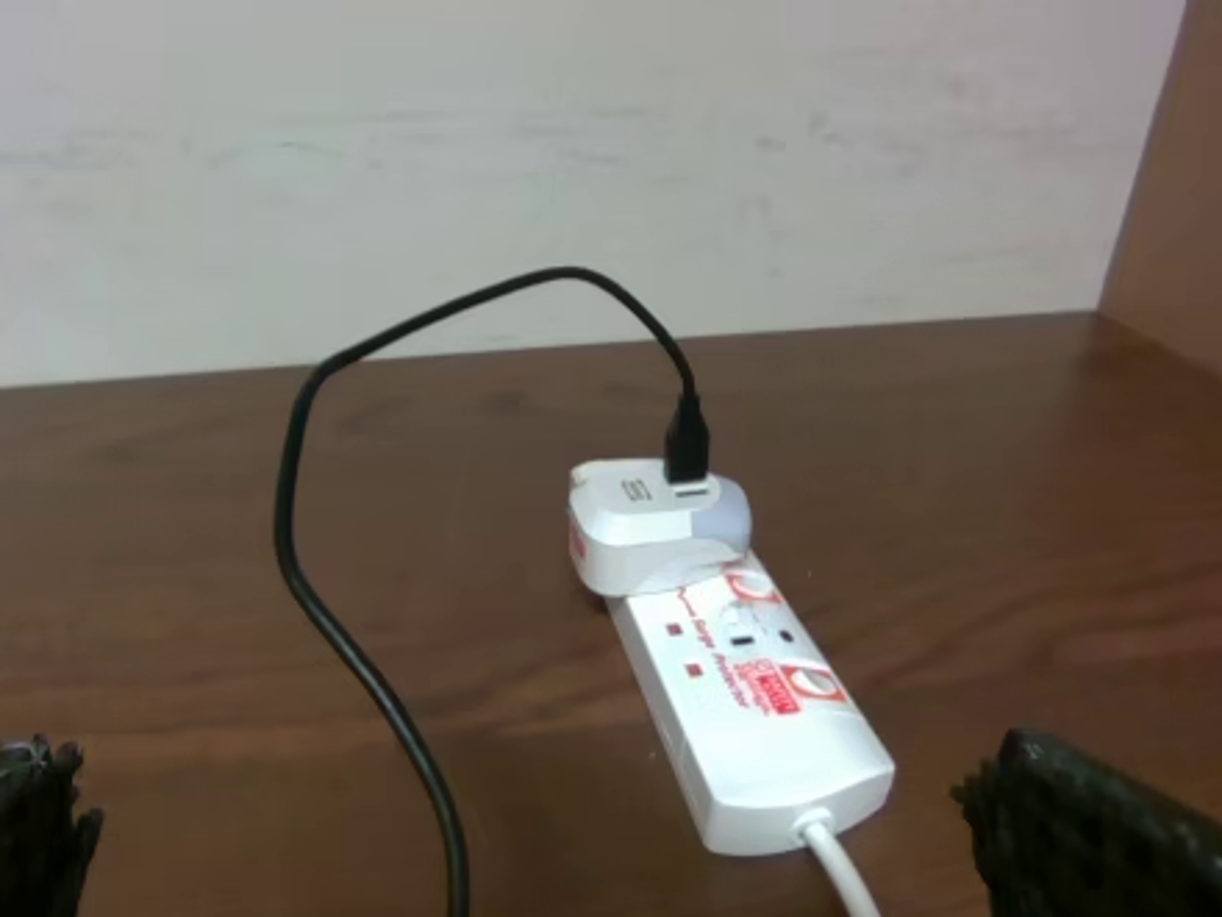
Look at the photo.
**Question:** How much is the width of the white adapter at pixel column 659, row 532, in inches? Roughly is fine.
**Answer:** 3 inches

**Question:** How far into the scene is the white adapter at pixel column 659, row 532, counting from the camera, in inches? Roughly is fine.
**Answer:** 13 inches

